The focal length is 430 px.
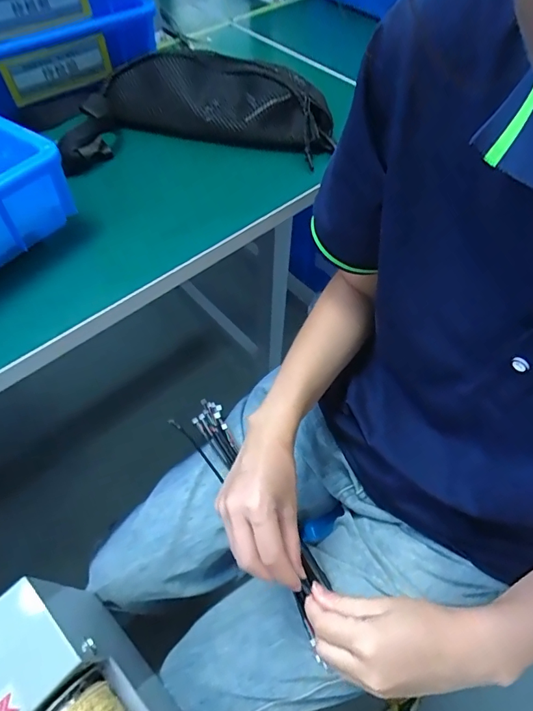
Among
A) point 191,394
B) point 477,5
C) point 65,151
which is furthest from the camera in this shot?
point 191,394

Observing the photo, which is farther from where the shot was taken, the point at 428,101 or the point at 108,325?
the point at 108,325

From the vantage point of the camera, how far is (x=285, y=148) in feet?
1.558

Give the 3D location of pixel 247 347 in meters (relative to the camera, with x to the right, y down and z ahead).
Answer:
(-0.043, -0.019, 0.991)

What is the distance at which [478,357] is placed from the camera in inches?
12.21

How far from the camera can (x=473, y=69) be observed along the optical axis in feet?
0.753

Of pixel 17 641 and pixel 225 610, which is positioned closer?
pixel 17 641

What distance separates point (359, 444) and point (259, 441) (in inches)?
4.86

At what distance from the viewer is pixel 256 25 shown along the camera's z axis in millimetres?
698

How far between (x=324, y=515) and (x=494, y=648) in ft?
0.851

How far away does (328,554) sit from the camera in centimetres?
46.7

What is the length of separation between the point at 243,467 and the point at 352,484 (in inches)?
7.20

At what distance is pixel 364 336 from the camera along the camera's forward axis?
443mm

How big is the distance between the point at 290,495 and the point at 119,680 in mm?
233

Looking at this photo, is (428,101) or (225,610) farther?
(225,610)

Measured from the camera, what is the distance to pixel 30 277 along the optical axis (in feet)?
1.255

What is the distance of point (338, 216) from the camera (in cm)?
34.6

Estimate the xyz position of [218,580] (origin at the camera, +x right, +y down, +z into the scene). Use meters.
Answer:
(-0.059, 0.279, 0.530)

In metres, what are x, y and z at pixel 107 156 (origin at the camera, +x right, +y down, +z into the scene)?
(-0.180, -0.225, 0.483)

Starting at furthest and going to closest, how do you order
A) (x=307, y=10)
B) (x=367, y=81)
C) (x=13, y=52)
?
(x=307, y=10) → (x=13, y=52) → (x=367, y=81)

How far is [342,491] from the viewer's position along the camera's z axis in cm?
48.6

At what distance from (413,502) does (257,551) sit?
175mm

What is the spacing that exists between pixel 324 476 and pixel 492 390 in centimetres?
23.1
